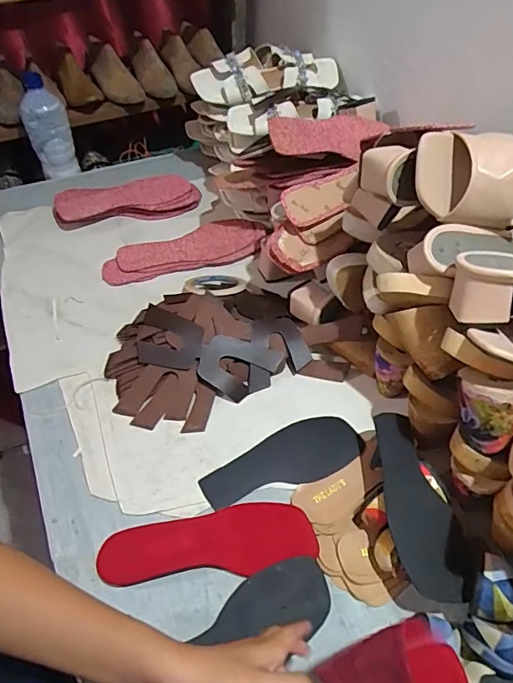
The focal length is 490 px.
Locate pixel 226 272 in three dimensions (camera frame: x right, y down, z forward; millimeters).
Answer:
(-53, -120, 850)

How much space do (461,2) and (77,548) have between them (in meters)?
1.141

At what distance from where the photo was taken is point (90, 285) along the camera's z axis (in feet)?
2.685

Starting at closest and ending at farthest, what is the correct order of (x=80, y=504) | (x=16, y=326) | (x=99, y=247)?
1. (x=80, y=504)
2. (x=16, y=326)
3. (x=99, y=247)

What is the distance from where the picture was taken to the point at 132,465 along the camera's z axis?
2.034 feet

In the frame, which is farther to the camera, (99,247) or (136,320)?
(99,247)

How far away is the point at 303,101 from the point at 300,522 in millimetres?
701

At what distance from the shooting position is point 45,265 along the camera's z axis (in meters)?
0.852

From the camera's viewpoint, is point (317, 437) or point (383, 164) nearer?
point (383, 164)

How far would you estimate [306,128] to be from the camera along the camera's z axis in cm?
73.8

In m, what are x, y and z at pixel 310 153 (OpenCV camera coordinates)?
(0.081, -0.284, 0.734)

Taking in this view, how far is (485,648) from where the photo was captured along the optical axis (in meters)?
0.467

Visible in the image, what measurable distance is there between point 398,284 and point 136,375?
14.87 inches

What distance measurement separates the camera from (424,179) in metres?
0.483

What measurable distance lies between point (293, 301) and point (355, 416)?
0.194 meters

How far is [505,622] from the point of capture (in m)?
0.473

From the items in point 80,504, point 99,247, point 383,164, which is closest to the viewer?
point 383,164

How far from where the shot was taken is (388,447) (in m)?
0.583

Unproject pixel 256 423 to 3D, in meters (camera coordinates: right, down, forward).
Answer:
(-0.001, 0.111, 0.654)

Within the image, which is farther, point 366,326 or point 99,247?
point 99,247

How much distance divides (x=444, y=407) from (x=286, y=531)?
9.07 inches

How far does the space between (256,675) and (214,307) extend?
48.1 cm

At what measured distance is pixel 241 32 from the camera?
128.1 cm
